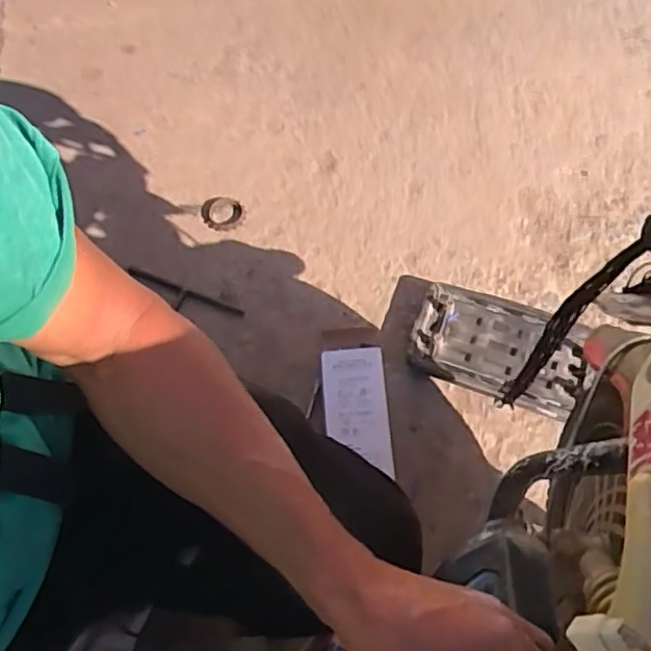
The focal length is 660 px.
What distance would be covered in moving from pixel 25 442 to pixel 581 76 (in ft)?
3.73

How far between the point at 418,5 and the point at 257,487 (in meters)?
1.20

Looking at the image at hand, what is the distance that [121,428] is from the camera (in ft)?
1.41

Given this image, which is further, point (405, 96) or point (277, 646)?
point (405, 96)

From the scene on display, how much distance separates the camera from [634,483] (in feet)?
1.18

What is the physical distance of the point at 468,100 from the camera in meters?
1.18

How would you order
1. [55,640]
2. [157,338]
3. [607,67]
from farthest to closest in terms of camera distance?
[607,67] > [55,640] > [157,338]

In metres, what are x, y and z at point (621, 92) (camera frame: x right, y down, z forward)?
(0.537, -0.424, 1.192)

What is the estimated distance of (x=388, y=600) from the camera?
1.139 feet

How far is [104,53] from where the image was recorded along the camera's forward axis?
1234mm

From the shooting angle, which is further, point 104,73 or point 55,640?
point 104,73

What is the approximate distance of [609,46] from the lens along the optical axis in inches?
49.50

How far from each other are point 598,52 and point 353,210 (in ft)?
2.03

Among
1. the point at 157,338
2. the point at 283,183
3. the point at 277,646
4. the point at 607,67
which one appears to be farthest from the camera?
the point at 607,67

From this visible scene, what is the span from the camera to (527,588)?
471mm

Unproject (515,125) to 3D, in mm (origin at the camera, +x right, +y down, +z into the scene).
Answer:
(329, -347, 1139)

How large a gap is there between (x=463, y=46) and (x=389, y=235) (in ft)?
1.58

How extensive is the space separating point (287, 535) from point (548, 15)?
1.25 meters

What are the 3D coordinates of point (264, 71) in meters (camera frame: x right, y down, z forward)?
(-0.112, -0.470, 1.213)

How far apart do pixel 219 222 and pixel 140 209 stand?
13.3 centimetres

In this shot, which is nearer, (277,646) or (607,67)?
(277,646)

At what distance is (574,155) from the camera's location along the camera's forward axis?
112.0cm

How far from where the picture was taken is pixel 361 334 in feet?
3.13
